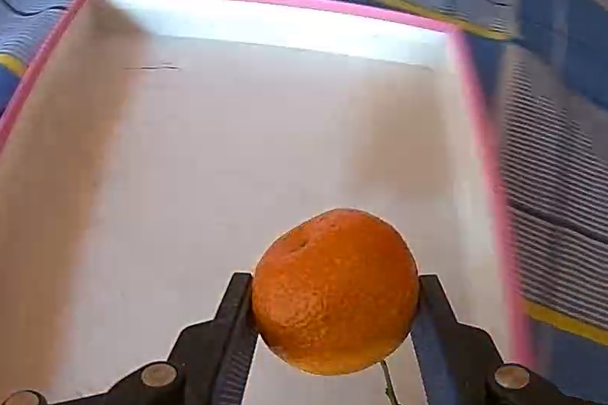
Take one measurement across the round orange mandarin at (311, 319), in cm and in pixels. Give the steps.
Actual size ~ 3.7 cm
Edge pixels: (253, 314), (412, 328)
Size in the image = sqrt((412 - 253)**2 + (328 - 314)**2) = 160 px
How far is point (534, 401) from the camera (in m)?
0.07
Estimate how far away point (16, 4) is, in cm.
21.5
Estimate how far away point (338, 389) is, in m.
0.14
